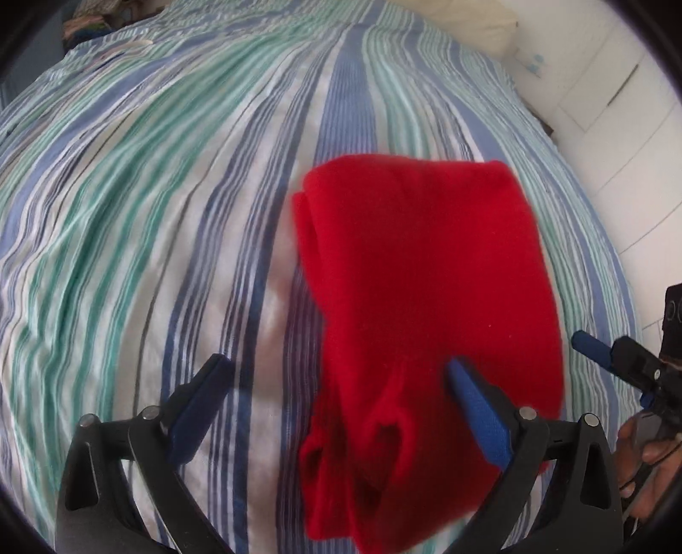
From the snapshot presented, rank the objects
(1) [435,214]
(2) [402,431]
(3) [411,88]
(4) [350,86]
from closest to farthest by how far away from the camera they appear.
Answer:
(2) [402,431], (1) [435,214], (4) [350,86], (3) [411,88]

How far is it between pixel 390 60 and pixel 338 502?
2.222ft

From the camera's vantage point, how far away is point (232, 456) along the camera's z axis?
9.1 centimetres

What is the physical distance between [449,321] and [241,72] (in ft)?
1.115

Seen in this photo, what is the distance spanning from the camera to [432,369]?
0.341 feet

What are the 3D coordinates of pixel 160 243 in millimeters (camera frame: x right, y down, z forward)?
(-98, -21, 121)

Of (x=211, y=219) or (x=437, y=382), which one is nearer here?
(x=437, y=382)

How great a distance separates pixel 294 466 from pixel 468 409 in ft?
0.260

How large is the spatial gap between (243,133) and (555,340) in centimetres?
27.0

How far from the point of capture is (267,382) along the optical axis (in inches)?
4.40

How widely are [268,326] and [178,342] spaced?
0.045m

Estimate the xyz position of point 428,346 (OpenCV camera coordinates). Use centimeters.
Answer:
(4.1, 2.9, 11.0)

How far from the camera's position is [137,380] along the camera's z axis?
0.298 ft

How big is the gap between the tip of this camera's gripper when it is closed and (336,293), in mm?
35

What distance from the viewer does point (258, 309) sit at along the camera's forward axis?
0.124 meters

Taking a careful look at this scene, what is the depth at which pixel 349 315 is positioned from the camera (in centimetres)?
10.7

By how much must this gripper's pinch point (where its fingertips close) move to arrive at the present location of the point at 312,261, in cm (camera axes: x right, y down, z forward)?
(-1.2, -4.5, 0.4)

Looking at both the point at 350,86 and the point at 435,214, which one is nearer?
the point at 435,214

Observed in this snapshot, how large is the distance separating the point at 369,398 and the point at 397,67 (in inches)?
22.21

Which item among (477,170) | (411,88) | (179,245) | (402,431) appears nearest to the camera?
(402,431)

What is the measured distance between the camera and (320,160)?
0.178 m

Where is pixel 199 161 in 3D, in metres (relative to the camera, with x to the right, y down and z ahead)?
(-0.095, -0.083, 0.151)

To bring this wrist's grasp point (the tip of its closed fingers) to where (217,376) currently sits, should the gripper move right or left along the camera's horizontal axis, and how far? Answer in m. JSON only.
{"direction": "left", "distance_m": 0.047}

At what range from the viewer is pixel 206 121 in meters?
0.173

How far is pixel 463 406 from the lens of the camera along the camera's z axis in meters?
0.086

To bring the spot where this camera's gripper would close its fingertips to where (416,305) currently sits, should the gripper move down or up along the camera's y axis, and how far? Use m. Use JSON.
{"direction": "up", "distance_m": 0.024}
